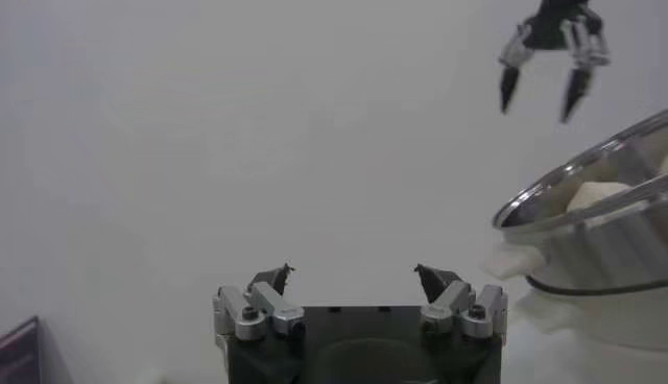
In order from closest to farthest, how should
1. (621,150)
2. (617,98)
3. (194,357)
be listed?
1. (621,150)
2. (617,98)
3. (194,357)

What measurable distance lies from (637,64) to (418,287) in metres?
0.60

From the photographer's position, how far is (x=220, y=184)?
72.4 cm

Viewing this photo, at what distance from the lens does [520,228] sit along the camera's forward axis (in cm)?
33.2

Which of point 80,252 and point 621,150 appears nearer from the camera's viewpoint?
point 621,150

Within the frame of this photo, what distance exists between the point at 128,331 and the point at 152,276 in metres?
0.14

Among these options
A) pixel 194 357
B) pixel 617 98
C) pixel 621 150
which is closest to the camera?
pixel 621 150

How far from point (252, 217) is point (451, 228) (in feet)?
1.32

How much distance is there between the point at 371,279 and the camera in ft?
2.26

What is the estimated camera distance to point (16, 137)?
30.61 inches

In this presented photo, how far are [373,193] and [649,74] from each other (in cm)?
56.9

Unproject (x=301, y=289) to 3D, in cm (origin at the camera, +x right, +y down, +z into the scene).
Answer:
(-7.0, 19.6, 70.4)

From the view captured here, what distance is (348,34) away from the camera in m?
0.70

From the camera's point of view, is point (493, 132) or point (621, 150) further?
point (493, 132)

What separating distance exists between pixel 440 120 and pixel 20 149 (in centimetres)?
93.5

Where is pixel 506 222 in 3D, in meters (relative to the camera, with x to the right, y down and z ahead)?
(0.209, 0.036, 0.417)

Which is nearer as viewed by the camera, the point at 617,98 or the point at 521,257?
the point at 521,257

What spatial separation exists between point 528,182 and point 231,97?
62.0 centimetres

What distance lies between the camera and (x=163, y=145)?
73.9 cm

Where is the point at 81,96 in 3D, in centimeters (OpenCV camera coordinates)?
(-56.9, -21.7, 76.2)

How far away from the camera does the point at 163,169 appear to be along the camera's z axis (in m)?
0.74

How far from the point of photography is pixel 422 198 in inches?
26.71

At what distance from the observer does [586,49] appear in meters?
0.35
